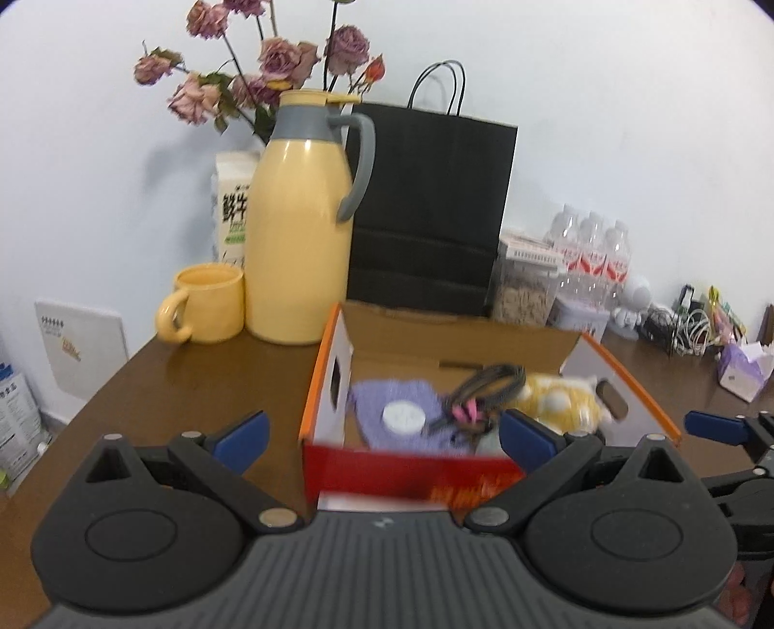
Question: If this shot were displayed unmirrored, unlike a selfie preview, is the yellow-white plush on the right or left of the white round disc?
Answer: right

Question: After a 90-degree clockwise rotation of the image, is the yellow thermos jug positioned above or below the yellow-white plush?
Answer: above

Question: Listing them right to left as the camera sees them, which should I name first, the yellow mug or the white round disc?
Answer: the white round disc

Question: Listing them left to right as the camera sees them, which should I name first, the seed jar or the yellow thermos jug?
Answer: the yellow thermos jug

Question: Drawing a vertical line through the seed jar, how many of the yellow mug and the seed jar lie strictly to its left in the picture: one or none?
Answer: one

